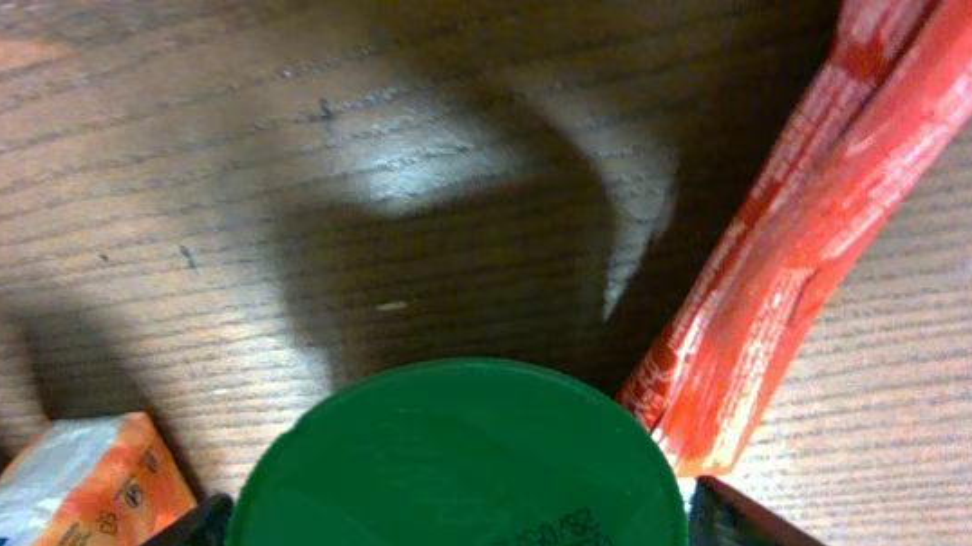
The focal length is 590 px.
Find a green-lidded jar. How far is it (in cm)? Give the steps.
Pixel: (459, 517)
Edges: (237, 505), (682, 505)
Span in pixels = 682 − 237 = 445 px
True span ≈ 6.2 cm
Distance from the camera = focal length × true span / span in pixels = 590 × 6.2 / 445 = 8.2 cm
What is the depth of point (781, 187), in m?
0.077
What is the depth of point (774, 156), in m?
0.079
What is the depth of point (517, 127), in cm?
9.1
